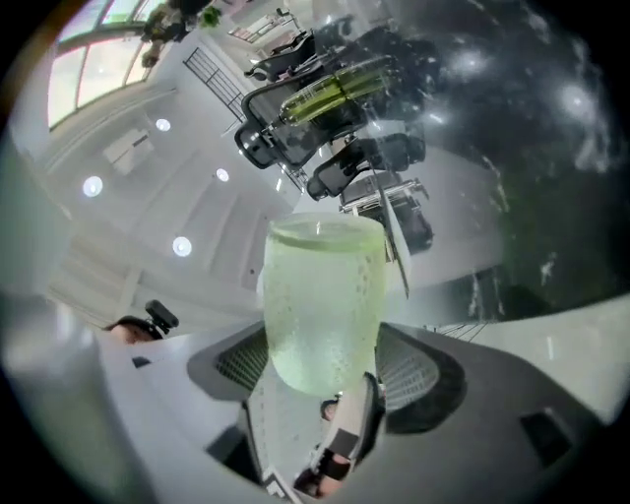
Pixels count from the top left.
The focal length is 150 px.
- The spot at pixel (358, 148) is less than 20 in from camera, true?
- Nope
